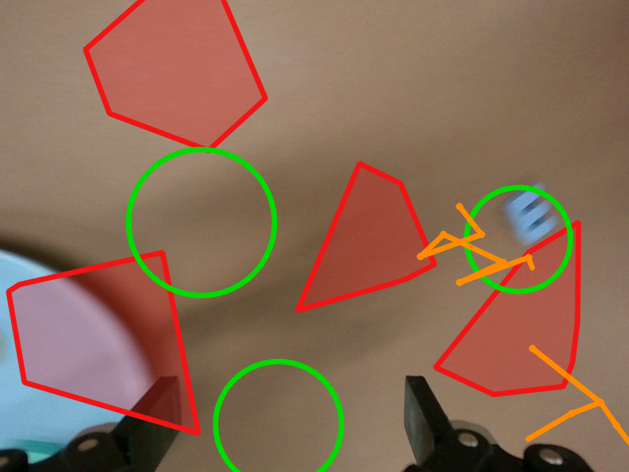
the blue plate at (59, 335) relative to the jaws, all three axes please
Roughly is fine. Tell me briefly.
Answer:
Move 142 millimeters left, 1 millimeter up and 58 millimeters forward.
